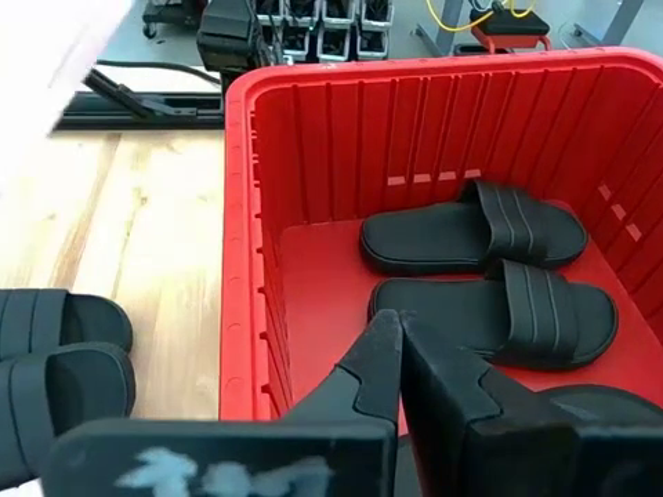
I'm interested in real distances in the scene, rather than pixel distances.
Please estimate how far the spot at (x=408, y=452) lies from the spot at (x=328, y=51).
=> ~84.5 inches
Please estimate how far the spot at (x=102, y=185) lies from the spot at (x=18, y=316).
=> ~9.5 inches
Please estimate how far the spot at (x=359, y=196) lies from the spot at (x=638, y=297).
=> ~13.2 inches
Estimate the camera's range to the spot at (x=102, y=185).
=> ~23.5 inches
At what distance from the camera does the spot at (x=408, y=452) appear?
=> ~14.8 inches
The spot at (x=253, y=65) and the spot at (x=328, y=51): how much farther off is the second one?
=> ~61.9 inches
